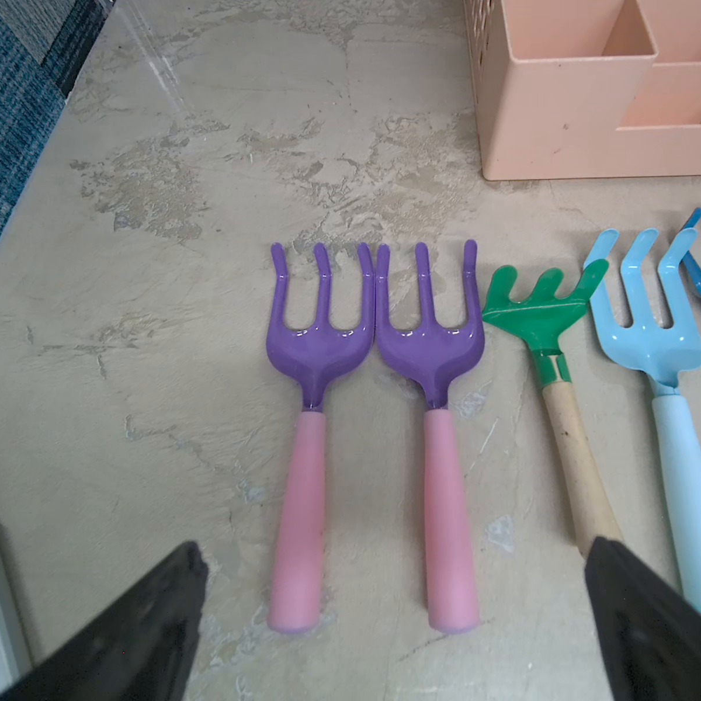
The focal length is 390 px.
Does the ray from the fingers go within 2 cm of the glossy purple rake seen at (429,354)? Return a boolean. False
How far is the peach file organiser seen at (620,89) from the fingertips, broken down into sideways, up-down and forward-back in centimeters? Right by 13.1 cm, up by 10.8 cm, forward by 21.3 cm
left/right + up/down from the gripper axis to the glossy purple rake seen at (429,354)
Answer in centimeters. Right by 1.6 cm, down by 3.4 cm
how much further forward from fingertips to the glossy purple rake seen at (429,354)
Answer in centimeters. 16.0 cm
